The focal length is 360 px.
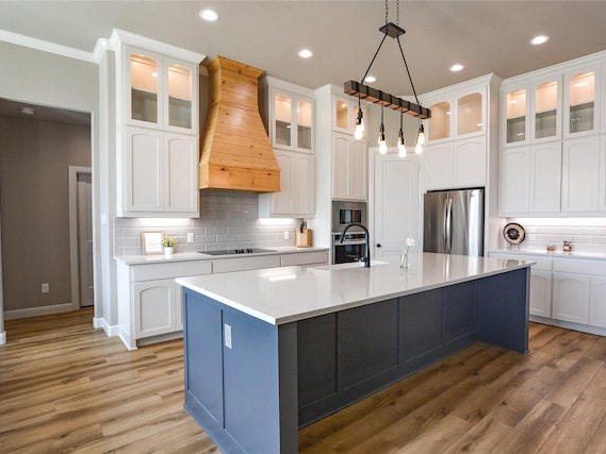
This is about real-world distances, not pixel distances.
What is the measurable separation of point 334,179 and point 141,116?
2.42 meters

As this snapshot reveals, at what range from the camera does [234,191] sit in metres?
4.48

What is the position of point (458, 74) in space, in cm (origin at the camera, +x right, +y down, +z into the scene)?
(188, -184, 431)

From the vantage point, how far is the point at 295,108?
4.76m

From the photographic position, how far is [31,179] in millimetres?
4645

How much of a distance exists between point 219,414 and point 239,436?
21 centimetres

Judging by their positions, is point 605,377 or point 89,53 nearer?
point 605,377

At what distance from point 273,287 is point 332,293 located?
0.36 meters

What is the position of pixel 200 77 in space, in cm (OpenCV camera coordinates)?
(-121, -178, 431)

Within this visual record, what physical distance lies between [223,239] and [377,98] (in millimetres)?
2701

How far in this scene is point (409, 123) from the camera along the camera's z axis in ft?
16.8

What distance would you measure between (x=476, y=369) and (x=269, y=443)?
2.04 m

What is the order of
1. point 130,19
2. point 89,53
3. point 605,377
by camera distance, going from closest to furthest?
point 605,377
point 130,19
point 89,53

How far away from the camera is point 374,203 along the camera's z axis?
17.2 feet

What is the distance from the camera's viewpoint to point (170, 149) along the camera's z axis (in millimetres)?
3774

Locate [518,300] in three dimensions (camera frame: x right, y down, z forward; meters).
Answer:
(1.97, 0.67, 3.24)

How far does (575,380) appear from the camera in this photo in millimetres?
2670

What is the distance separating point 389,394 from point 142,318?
2.33 m

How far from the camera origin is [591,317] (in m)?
3.69

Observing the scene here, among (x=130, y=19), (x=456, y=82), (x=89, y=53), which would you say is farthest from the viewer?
(x=456, y=82)

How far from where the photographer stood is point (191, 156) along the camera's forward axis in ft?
12.8

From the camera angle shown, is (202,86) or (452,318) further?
(202,86)

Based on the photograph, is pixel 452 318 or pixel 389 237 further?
pixel 389 237
